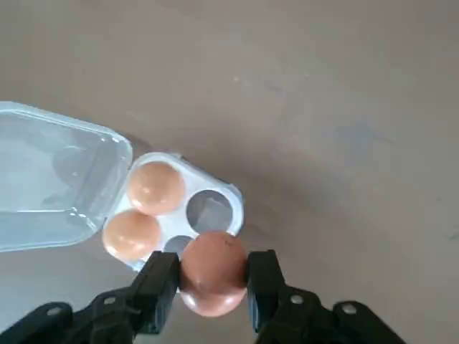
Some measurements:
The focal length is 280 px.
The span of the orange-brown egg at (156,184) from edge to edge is 4.3 centimetres.
